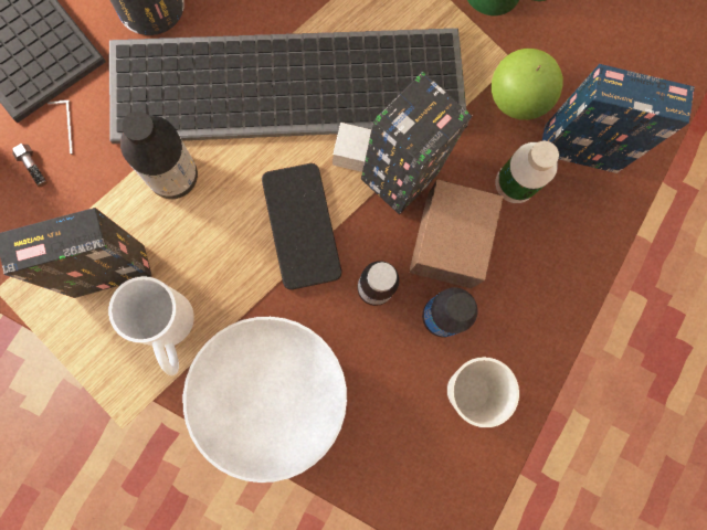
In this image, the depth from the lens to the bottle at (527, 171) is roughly 29.3 inches.
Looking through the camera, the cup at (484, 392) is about 30.9 inches away.
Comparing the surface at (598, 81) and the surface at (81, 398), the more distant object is the surface at (81, 398).
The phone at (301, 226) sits 31.5 inches from the camera.
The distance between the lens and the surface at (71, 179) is 31.7 inches.
